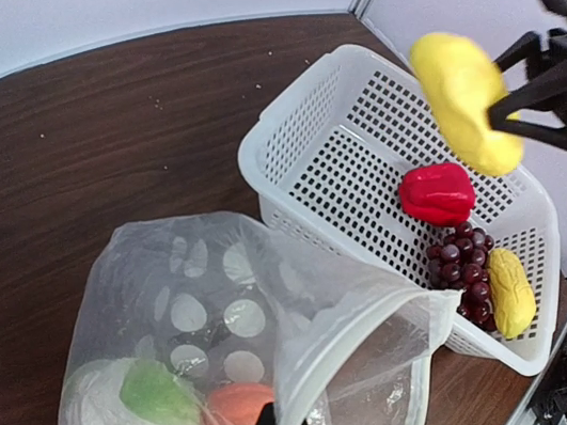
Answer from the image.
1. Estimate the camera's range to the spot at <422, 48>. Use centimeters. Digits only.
21.8
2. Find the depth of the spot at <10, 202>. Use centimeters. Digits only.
29.0
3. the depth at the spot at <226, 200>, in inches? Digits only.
14.3
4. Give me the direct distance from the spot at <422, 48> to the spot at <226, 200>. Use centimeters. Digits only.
23.3
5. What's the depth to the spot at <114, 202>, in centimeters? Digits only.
32.6
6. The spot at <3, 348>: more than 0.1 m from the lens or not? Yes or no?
Yes.
